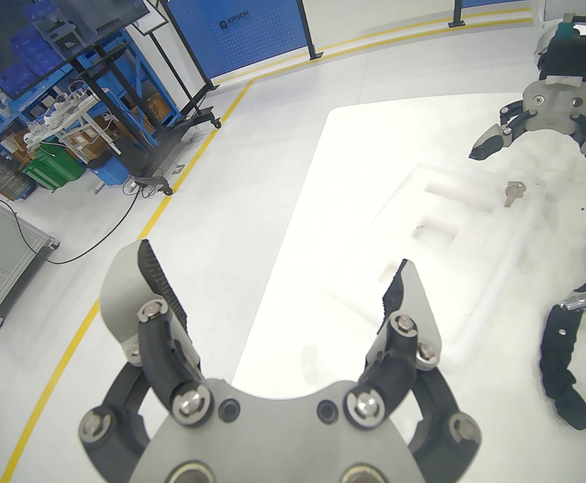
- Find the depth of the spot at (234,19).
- Around 253.1 cm.
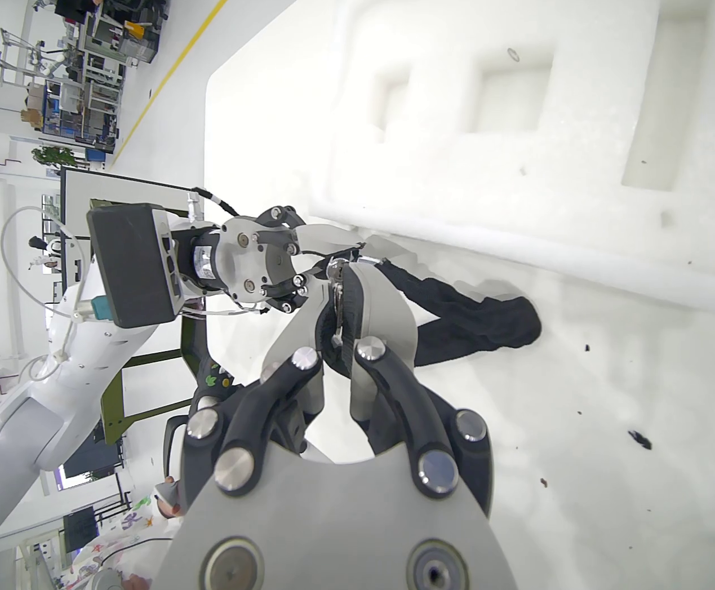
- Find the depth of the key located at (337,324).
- Around 11.8 cm.
